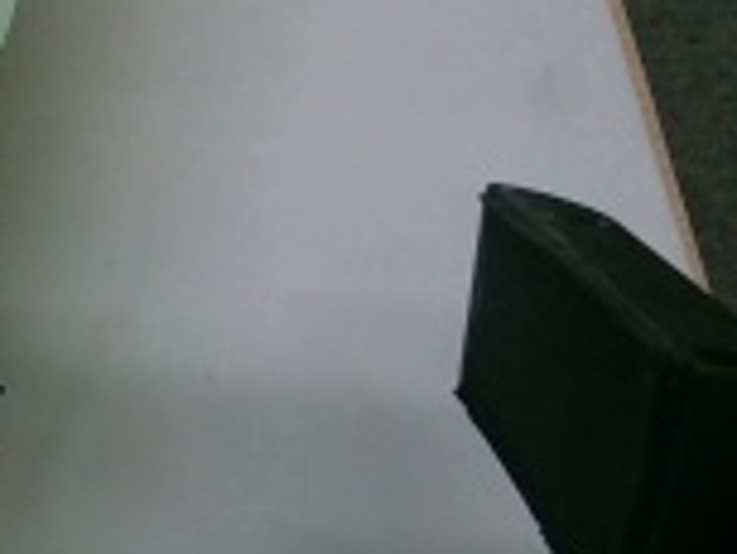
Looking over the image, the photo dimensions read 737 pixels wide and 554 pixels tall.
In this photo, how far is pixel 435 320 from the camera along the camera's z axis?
0.148m

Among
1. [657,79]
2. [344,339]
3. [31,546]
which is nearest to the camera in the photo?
[31,546]

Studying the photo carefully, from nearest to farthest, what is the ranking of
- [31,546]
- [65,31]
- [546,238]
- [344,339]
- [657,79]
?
1. [546,238]
2. [31,546]
3. [344,339]
4. [65,31]
5. [657,79]

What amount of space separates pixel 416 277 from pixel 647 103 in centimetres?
5.3

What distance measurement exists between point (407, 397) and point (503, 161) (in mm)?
45

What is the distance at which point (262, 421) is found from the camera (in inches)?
5.35

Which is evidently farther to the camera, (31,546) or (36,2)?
(36,2)

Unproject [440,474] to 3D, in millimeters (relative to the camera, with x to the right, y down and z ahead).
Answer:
(8, 24, 134)

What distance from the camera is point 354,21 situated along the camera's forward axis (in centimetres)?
18.5

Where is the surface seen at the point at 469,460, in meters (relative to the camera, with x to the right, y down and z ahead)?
(0.012, 0.022, 0.136)

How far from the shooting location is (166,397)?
13.7cm

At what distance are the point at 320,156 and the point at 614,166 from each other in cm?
4.4

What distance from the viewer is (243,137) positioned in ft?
0.545

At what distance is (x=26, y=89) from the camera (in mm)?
169

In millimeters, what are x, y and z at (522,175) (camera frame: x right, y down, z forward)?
(22, -15, 166)

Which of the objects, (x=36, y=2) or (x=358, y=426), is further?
(x=36, y=2)

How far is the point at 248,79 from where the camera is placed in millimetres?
174

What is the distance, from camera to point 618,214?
16.2cm

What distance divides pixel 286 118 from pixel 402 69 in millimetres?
22

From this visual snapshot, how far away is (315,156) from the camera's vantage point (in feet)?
0.540

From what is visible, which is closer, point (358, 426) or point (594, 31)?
point (358, 426)

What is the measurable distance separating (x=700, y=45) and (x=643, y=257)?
44.32 inches

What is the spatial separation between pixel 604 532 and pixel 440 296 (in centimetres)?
6.9
